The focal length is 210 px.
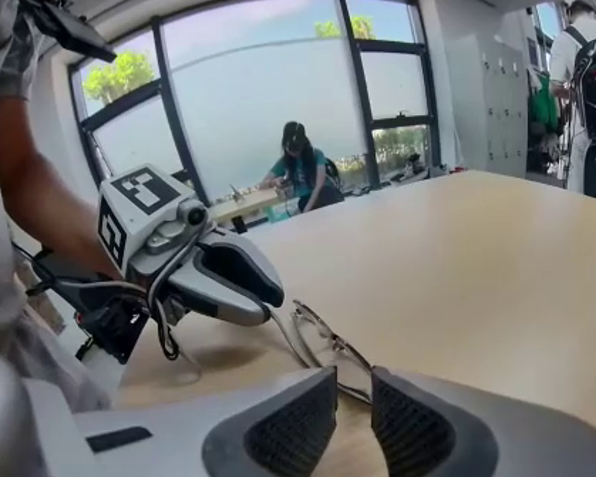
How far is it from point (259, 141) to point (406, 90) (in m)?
1.645

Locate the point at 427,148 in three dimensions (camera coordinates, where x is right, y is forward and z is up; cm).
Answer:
(150.0, 223.1, 114.0)

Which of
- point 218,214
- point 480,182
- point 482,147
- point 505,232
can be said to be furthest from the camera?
point 482,147

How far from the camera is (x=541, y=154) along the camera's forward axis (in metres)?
1.863

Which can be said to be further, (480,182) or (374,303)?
(480,182)

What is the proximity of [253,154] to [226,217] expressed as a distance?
3.516 feet

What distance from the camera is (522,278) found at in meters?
0.161

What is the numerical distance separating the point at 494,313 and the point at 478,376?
0.242 ft

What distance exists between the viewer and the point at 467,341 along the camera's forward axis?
13.6 cm

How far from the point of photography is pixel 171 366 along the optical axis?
0.236 m

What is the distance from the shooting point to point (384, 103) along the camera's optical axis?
198.3cm

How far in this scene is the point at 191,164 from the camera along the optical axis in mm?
1912

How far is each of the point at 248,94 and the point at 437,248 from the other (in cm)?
212.1

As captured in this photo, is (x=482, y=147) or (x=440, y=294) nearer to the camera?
(x=440, y=294)

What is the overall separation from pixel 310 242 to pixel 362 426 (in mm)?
331

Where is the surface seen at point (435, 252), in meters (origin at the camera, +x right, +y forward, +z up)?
(0.195, 0.266, -0.017)

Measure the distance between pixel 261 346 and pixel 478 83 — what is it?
8.222 feet

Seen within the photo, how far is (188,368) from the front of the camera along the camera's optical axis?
0.226m

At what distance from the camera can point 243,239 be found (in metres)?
0.255

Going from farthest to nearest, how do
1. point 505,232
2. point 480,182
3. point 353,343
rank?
point 480,182 > point 505,232 > point 353,343

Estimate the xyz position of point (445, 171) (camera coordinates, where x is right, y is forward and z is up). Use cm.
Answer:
(158.0, 198.6, 79.2)

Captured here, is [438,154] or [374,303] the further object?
[438,154]

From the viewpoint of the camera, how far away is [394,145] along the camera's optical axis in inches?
85.53
